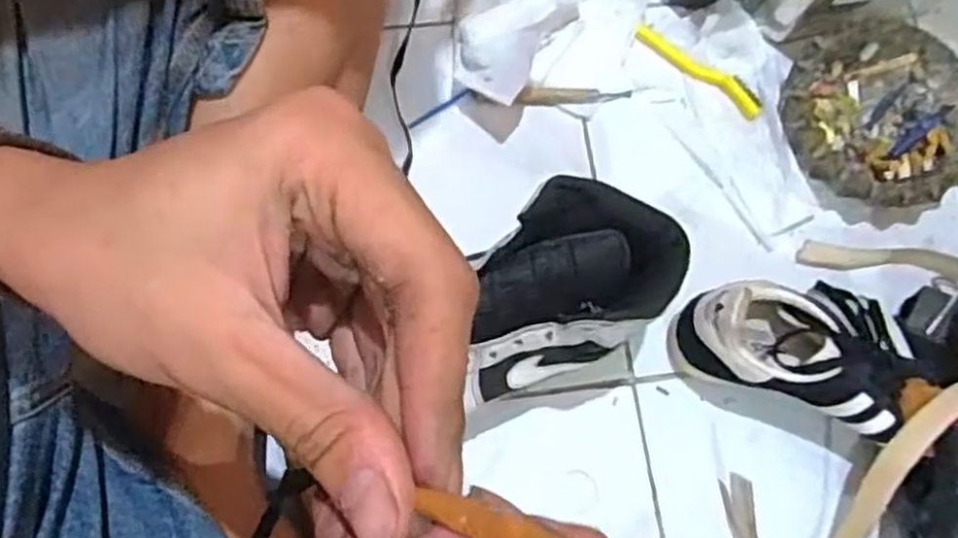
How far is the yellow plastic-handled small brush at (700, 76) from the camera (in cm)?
60.9
